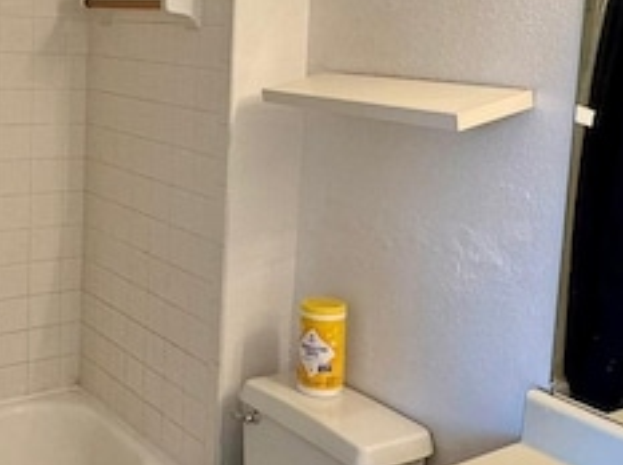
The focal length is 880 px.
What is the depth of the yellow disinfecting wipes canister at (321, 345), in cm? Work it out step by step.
Edge pixels: (325, 296), (319, 395)
Real size ~ 23.1 cm
Size in the image = sqrt((325 - 319)**2 + (395 - 296)**2) = 99 px
Depth = focal length * real size / size in the image = 880 * 23.1 / 99 = 205.3 cm
